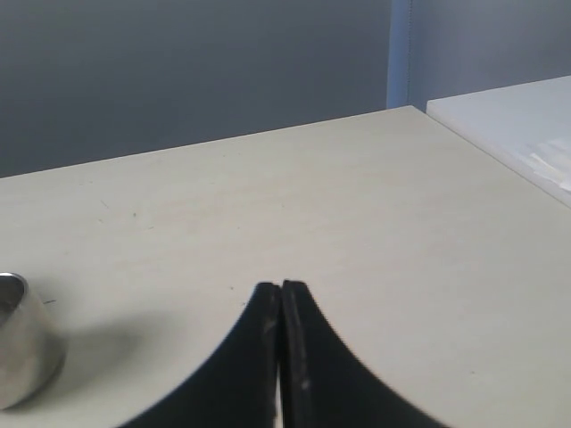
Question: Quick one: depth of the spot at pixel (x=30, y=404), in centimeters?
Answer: 31.4cm

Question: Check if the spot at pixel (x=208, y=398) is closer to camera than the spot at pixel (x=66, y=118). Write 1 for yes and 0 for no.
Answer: 1

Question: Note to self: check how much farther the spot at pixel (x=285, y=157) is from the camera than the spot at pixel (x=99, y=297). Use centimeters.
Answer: 20.5cm

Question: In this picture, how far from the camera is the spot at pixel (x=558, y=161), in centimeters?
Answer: 50.4cm

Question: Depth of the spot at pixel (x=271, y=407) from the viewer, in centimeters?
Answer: 6.4cm

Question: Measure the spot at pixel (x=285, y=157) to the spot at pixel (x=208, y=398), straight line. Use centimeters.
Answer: 54.9cm

